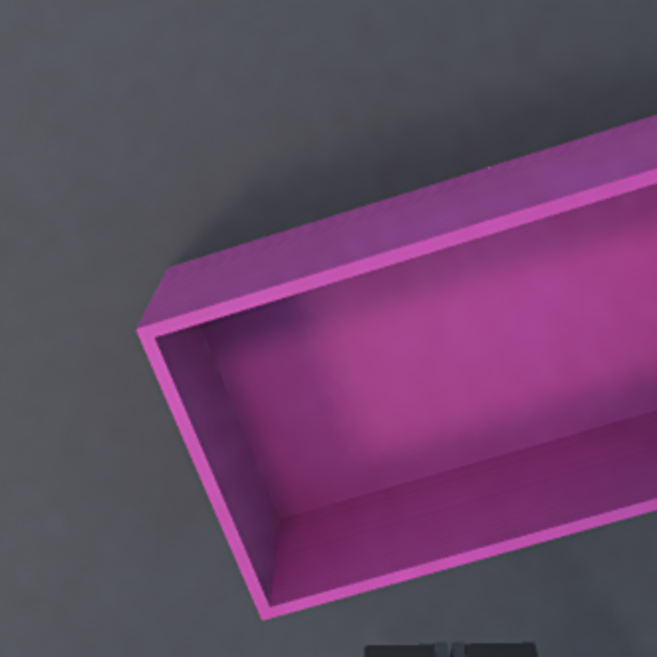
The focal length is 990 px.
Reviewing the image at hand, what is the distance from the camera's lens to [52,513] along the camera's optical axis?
0.298 metres

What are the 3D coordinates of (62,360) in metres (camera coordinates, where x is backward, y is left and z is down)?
(-0.278, 0.074, 0.009)

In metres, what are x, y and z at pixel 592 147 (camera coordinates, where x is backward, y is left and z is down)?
(-0.240, -0.066, -0.045)

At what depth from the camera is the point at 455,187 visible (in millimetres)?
247

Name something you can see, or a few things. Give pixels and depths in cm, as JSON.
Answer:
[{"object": "tray", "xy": [479, 364], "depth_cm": 27.3}]

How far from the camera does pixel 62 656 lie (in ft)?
1.043

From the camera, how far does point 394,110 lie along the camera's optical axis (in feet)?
0.816

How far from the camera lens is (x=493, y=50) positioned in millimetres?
242

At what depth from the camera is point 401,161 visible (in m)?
0.254

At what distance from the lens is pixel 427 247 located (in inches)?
8.62

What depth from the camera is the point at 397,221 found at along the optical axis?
237mm
